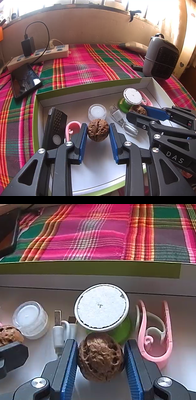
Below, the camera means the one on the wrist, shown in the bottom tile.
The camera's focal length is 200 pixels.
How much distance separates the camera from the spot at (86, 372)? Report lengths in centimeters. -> 10.9 cm
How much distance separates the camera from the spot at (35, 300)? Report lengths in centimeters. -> 17.8 cm
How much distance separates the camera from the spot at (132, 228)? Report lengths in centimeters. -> 22.4 cm
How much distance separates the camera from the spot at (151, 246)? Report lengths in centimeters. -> 19.6 cm
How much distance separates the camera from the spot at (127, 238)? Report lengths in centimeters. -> 21.1 cm
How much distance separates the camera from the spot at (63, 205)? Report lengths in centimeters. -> 30.8 cm
